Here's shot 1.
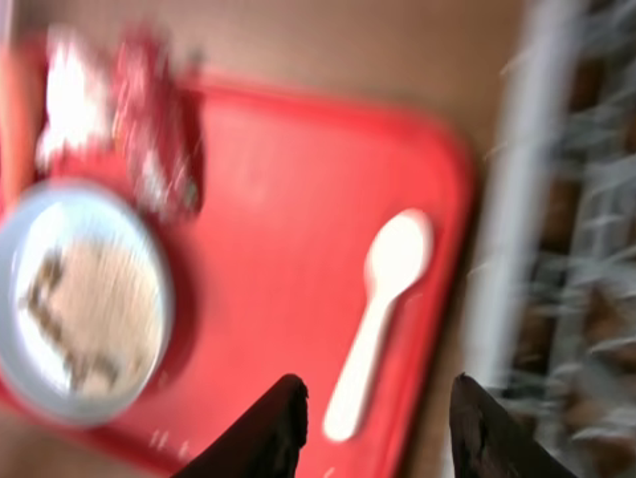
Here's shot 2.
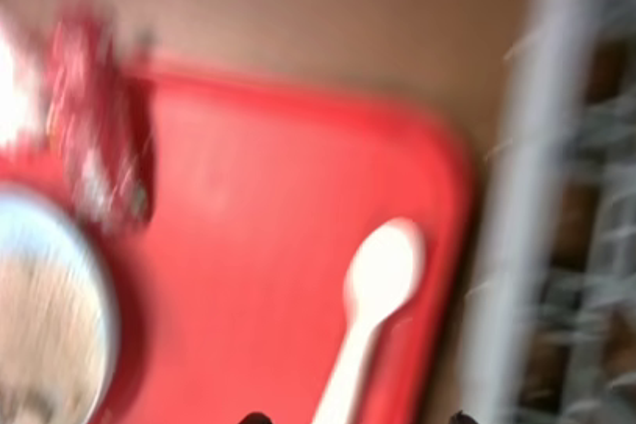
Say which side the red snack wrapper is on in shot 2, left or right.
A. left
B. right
A.
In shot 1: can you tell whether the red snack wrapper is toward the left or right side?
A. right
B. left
B.
